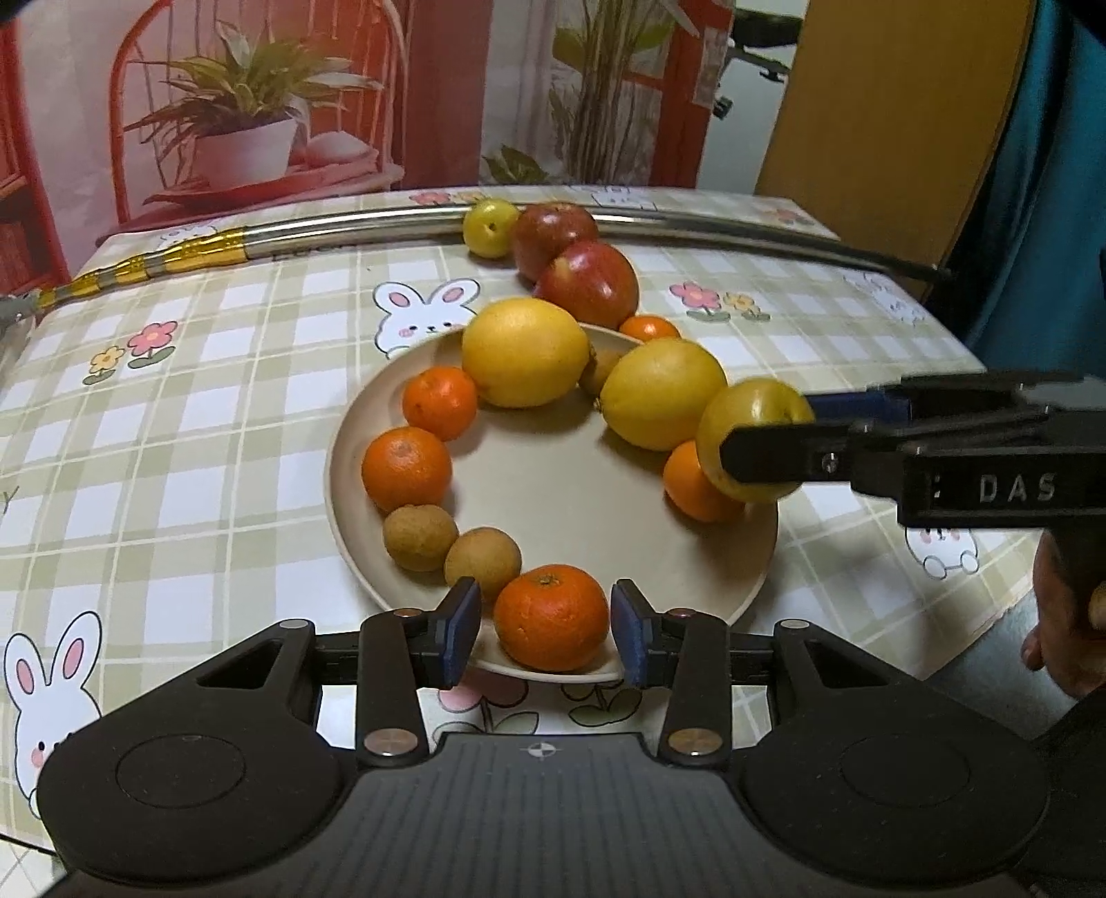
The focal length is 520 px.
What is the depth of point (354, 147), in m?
0.576
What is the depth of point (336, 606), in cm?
19.1
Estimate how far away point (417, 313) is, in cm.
32.3
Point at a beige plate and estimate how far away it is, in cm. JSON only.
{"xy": [553, 483], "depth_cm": 23.9}
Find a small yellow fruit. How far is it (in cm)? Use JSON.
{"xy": [490, 227], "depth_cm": 35.5}
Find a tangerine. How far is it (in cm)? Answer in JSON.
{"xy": [550, 617], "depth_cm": 15.2}
